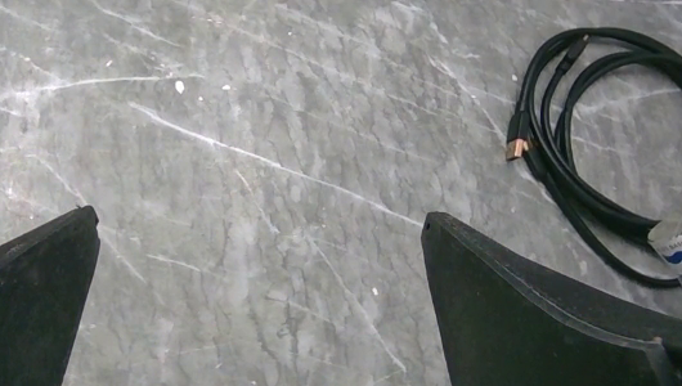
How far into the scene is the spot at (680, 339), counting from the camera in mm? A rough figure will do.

The spot at (680, 339) sits about 71 millimeters away.

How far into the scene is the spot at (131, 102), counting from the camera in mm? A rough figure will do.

The spot at (131, 102) sits about 329 millimeters away.

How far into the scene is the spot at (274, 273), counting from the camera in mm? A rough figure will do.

The spot at (274, 273) sits about 324 millimeters away.

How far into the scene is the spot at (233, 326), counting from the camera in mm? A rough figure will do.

The spot at (233, 326) sits about 312 millimeters away.

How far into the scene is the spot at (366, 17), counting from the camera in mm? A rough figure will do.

The spot at (366, 17) sits about 382 millimeters away.

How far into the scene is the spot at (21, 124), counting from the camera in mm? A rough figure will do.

The spot at (21, 124) sits about 310 millimeters away.

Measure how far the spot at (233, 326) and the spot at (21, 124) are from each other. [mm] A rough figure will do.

My estimate is 173 millimeters.

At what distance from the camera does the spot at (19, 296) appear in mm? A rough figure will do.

Approximately 103 millimeters.

